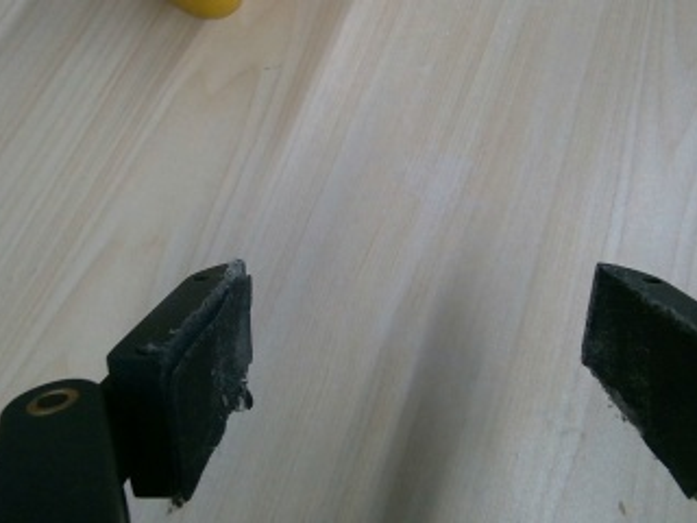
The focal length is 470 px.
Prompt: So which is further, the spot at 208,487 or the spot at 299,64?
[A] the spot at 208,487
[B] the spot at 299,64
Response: B

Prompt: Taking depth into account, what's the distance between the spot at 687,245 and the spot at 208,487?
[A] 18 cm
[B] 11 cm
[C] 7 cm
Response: A

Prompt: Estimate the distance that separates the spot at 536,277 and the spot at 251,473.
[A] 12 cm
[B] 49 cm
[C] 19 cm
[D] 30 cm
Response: A

